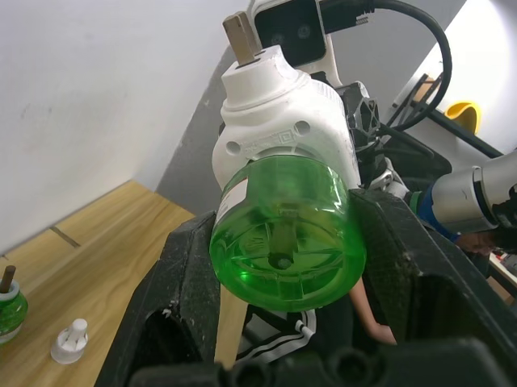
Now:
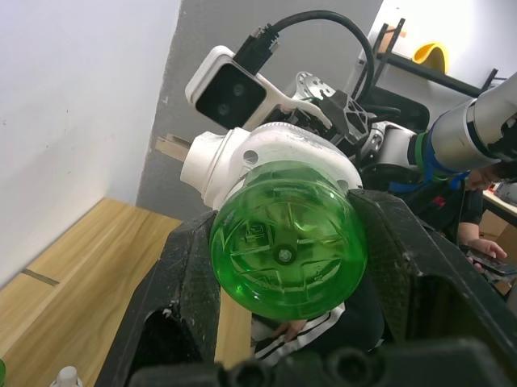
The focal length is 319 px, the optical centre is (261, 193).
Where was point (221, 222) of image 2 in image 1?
moved
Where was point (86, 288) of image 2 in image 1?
[103, 256]
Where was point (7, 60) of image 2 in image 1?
[92, 44]
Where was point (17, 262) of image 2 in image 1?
[47, 219]
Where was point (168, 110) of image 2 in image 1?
[206, 112]
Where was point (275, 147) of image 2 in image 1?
moved
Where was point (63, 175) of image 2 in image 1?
[103, 150]
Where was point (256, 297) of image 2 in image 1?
moved
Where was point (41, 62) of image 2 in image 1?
[116, 50]
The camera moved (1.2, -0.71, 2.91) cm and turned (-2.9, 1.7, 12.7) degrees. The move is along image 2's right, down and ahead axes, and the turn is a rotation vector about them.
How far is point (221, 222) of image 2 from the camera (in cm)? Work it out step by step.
In image 1: it moved, so can't triangulate
Depth: about 8.8 cm
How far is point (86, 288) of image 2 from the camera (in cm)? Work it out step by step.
In image 1: (103, 256)
Lens distortion: small
Without the rotation = (103, 256) rotated by (2.9, -1.7, -12.7) degrees = (109, 274)
Shift in x = 109 - 86 = 23 px
Pixels from centre = 109 - 261 = -152 px
Depth = (focal length * move right - pixels from centre * move ahead) / shift = (319 * 1.2 - (-152) * 2.91) / 23 = (382.8 - (-442.32)) / 23 = 825.12 / 23 = 35.9 cm
